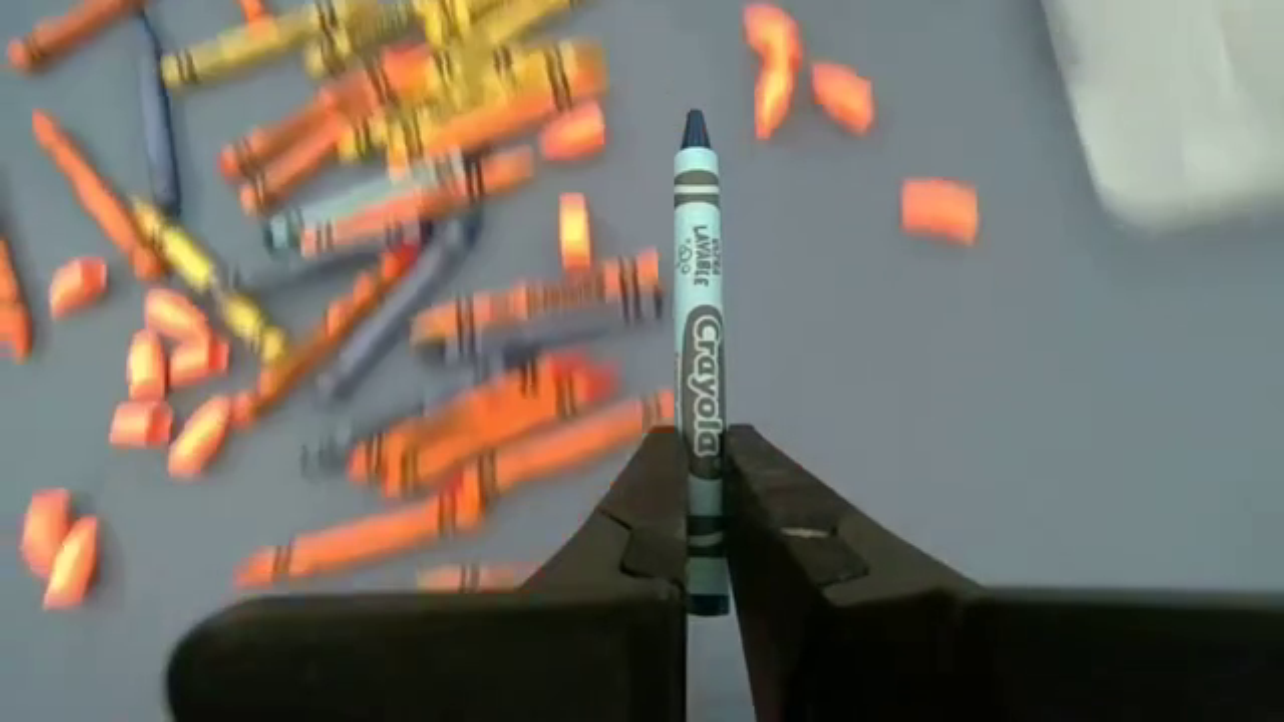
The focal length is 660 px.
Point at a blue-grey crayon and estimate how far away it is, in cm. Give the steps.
Position in the image: (452, 243)
Edge pixels: (325, 401), (478, 208)
Size in pixels = √((478 - 325)² + (401 - 208)²) = 246 px
Actual size ≈ 9.0 cm
Depth = focal length · actual size / size in pixels = 660 · 9.0 / 246 = 24.1 cm
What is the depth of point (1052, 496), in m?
0.21
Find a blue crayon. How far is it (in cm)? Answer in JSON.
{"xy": [697, 217], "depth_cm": 11.5}
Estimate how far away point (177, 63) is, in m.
0.26
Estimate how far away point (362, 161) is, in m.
0.25
